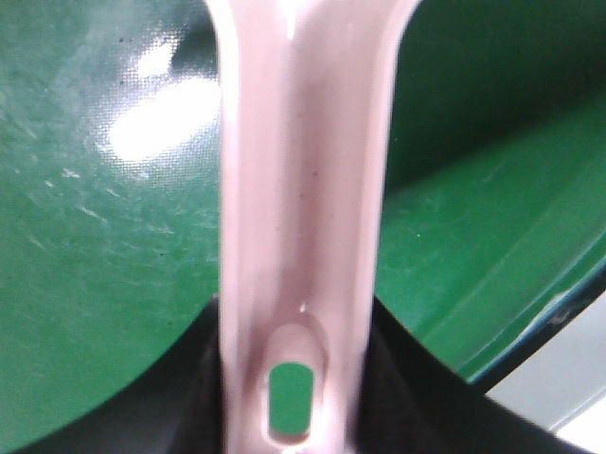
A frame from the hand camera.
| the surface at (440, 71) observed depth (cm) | 14 |
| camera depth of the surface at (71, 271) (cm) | 19 |
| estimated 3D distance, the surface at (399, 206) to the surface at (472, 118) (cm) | 4 |
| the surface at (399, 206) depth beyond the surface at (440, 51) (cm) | 3 |
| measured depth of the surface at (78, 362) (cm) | 22 |
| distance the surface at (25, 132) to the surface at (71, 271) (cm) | 6 |
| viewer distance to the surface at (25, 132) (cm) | 16 |
